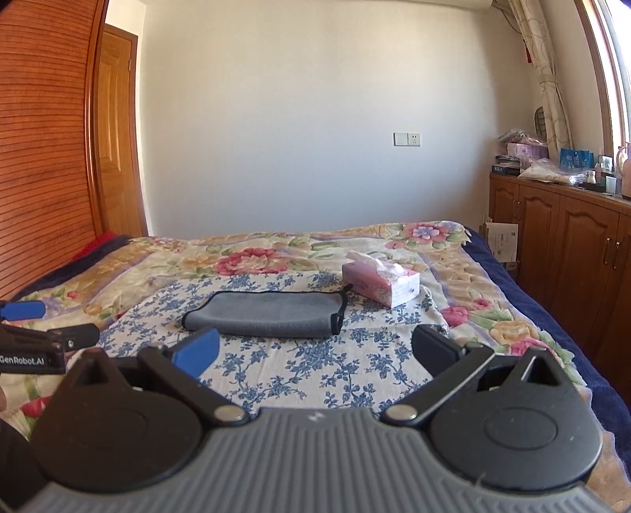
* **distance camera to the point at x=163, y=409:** 5.3 centimetres
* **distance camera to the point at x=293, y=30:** 151.2 centimetres
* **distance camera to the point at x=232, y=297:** 63.1 centimetres
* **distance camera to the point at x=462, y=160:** 167.3 centimetres
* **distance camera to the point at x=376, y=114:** 166.1 centimetres
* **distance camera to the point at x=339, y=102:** 166.2 centimetres
